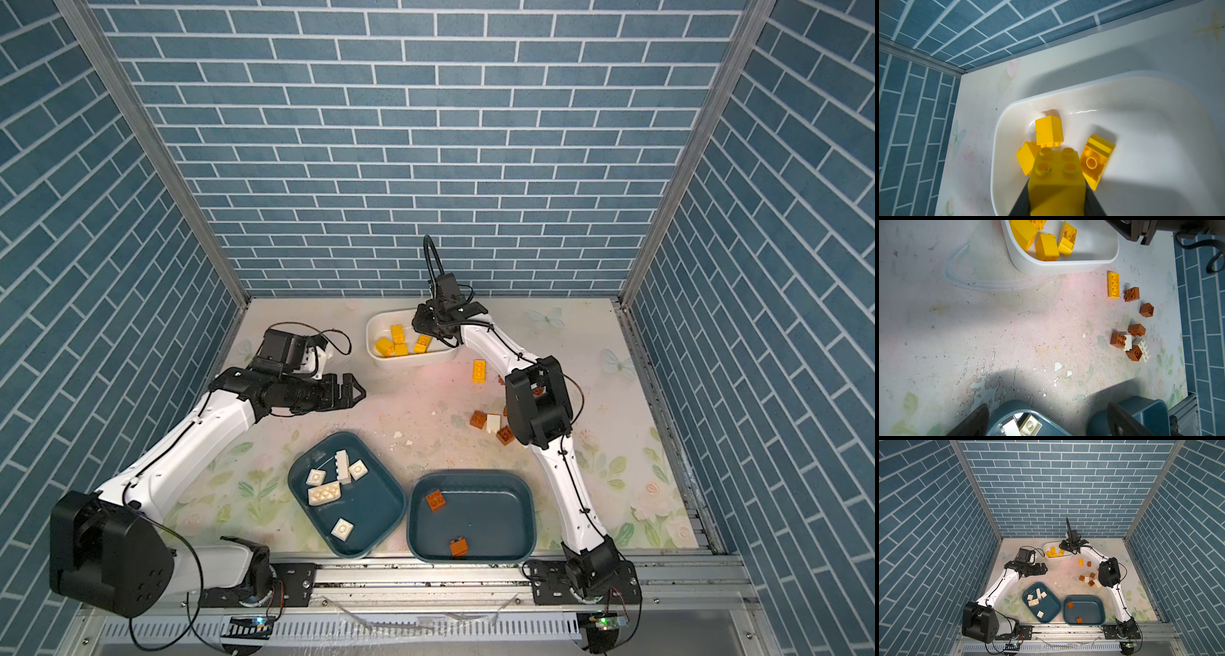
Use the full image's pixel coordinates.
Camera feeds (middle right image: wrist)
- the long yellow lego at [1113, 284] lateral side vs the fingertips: Right.
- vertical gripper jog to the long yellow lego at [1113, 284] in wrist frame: Up by 0.061 metres.
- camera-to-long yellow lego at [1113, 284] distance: 0.338 metres.
